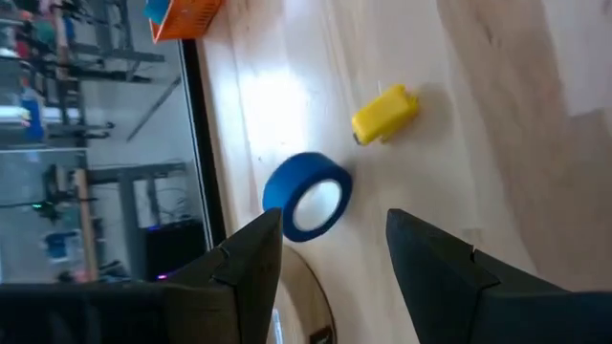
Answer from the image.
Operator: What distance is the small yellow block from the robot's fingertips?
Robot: Close to 9.6 cm.
